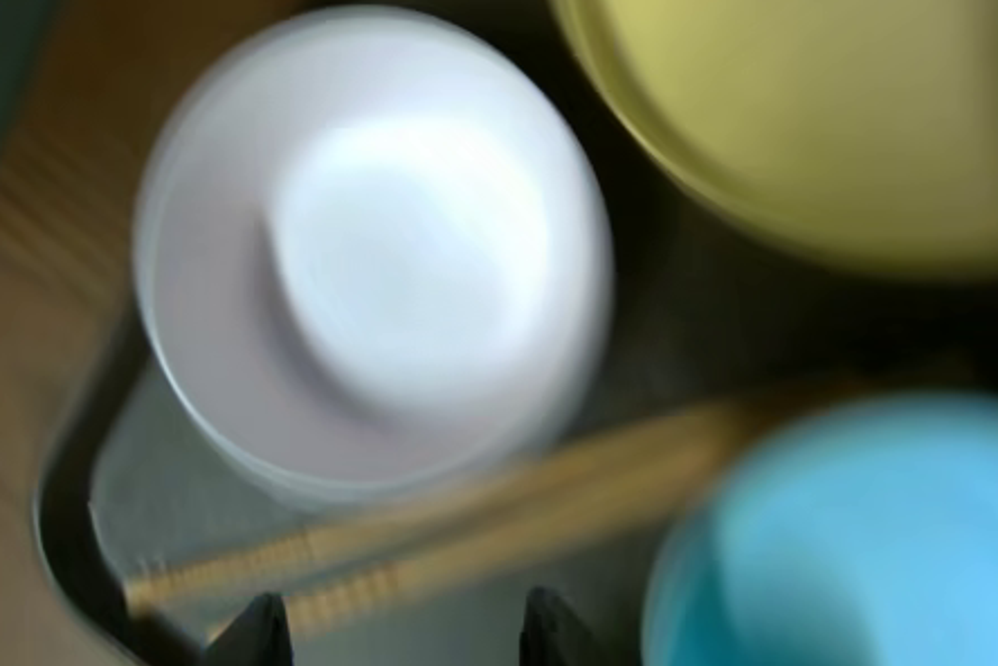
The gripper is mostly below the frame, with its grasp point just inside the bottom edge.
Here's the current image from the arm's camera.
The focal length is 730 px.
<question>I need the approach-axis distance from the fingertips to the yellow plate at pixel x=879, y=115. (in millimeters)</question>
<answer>The gripper's remaining advance to be level with the yellow plate is 131 mm.</answer>
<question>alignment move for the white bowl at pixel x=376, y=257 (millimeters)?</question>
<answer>The alignment correction needed for the white bowl at pixel x=376, y=257 in the end effector's frame is 5 mm left and 15 mm up.</answer>
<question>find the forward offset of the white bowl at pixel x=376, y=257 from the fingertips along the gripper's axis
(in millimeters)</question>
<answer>The axial distance from the jaws to the white bowl at pixel x=376, y=257 is 143 mm.</answer>
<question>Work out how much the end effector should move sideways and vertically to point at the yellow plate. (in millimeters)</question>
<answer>The horizontal and vertical correction to target the yellow plate is 127 mm right and 57 mm up.</answer>
